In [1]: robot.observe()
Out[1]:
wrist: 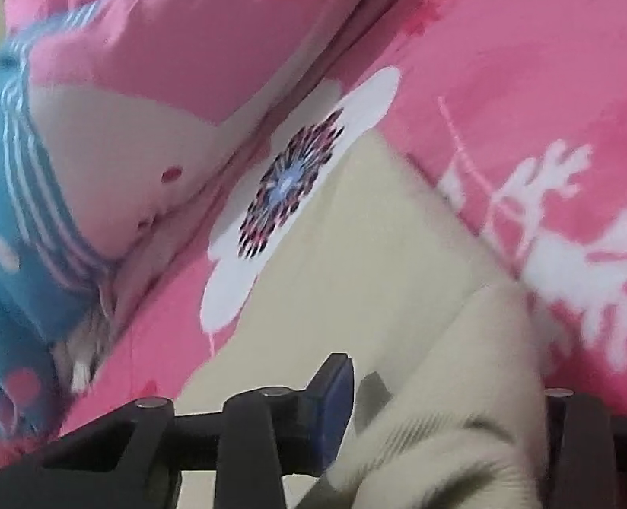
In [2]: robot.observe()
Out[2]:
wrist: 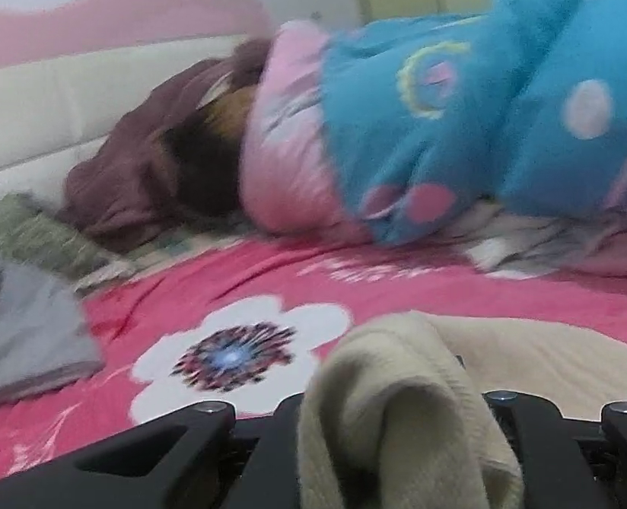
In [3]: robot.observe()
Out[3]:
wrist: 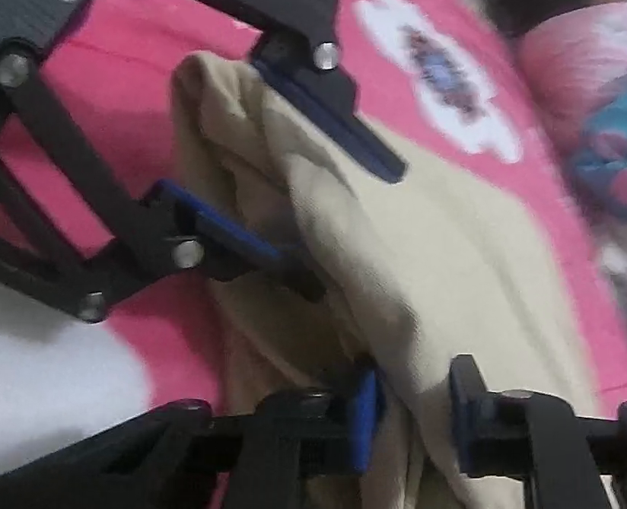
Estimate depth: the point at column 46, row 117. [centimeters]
11.3cm.

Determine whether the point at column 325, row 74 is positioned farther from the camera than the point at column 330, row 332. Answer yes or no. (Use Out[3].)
No.

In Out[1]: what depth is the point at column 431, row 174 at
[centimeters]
25.1cm.

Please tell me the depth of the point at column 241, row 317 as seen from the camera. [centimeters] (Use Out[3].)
17.5cm.

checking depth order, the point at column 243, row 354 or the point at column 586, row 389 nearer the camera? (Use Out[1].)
The point at column 586, row 389.

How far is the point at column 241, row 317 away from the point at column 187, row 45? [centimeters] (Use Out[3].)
15.0cm.

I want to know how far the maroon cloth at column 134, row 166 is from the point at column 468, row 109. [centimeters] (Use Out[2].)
62.6cm.

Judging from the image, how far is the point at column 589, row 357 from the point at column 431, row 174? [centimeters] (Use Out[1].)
13.7cm.

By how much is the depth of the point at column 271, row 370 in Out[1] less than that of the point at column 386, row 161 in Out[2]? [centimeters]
48.0cm.

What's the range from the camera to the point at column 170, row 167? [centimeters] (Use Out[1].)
53.4cm.

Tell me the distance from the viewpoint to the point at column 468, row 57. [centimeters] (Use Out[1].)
31.2cm.

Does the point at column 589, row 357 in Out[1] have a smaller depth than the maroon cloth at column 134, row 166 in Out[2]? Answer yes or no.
Yes.

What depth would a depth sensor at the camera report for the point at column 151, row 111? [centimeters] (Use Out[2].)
107.8cm.

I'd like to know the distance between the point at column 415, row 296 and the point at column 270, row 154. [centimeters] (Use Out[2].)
35.5cm.

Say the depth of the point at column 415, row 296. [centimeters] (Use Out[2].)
61.5cm.

